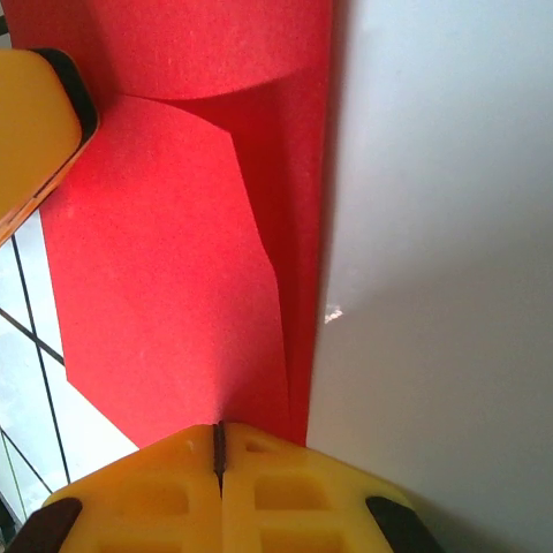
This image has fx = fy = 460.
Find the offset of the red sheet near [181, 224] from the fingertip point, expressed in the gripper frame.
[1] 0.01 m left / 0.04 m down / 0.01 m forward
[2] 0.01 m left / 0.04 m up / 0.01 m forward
[2] 0.01 m left / 0.04 m up / 0.01 m forward
